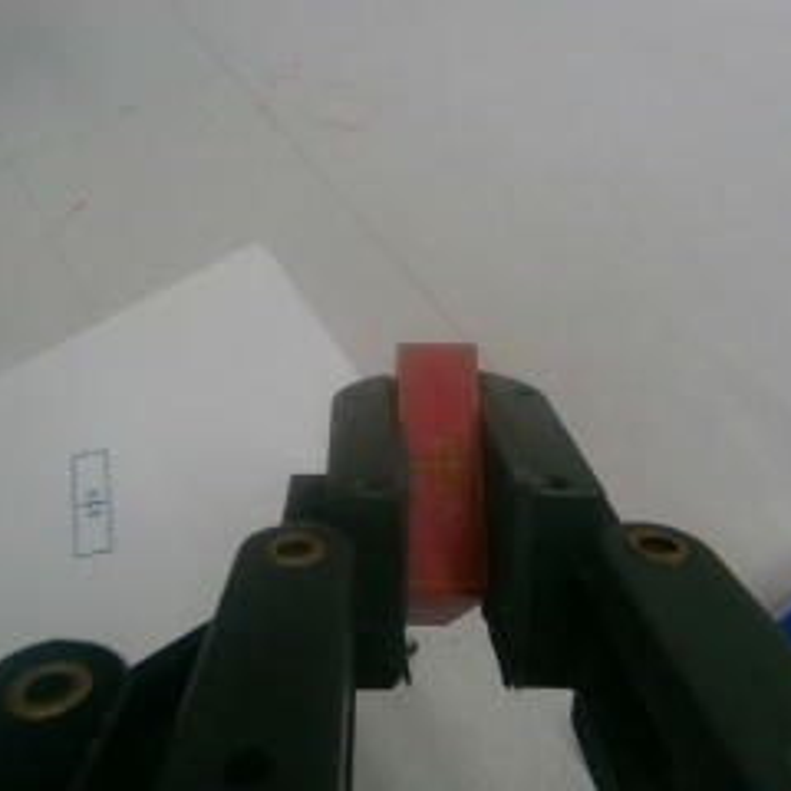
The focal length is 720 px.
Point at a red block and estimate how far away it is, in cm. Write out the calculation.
Location: (439, 374)
Edges: (435, 342), (450, 622)
Apparent size = sqrt((450 - 435)**2 + (622 - 342)**2) = 280 px
True size ~ 3.9 cm
Depth = focal length * true size / apparent size = 720 * 3.9 / 280 = 10.0 cm
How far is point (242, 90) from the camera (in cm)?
28.1
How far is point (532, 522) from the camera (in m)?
0.07
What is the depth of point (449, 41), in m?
0.29
